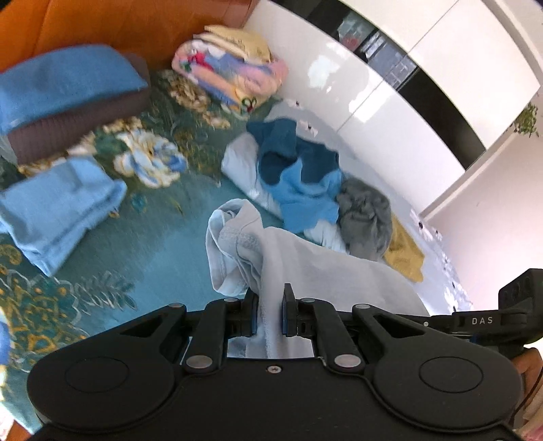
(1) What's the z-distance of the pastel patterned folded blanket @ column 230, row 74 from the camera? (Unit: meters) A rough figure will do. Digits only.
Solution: 0.87
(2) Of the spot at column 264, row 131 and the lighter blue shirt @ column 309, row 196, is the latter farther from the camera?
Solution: No
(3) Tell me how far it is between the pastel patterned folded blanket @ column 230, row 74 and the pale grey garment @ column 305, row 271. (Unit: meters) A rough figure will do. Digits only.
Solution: 0.96
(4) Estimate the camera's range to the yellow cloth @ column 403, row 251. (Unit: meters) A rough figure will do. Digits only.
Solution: 0.82
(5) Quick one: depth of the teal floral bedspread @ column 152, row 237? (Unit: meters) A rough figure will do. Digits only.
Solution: 0.42
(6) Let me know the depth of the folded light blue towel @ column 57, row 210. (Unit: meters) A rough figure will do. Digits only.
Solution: 0.28
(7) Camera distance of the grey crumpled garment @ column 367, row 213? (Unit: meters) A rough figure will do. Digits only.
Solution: 0.71
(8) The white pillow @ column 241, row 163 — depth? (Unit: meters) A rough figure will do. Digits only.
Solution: 0.62
